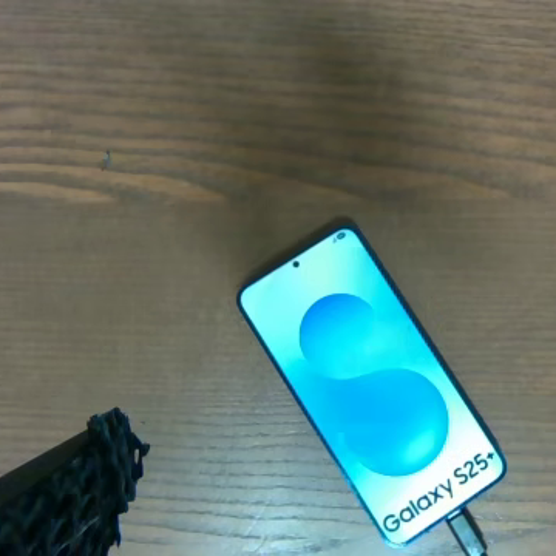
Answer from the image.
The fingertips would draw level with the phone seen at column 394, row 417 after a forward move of 130 mm.
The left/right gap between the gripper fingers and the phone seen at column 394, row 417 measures 23 mm to the right.
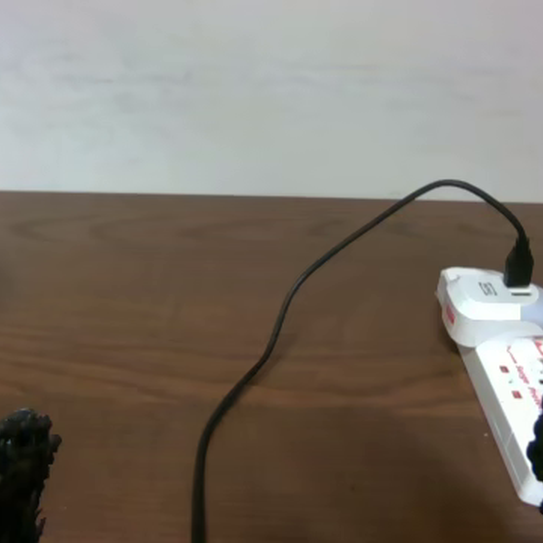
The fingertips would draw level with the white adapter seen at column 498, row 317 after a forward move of 212 mm.
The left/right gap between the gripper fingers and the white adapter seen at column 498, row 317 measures 146 mm to the right.
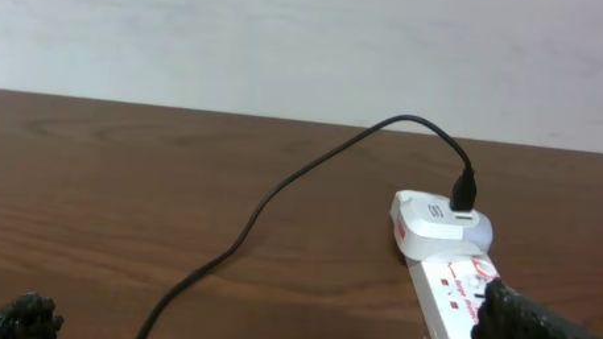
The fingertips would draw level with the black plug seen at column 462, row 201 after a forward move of 225 mm.
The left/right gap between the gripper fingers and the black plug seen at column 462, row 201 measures 162 mm to the right.
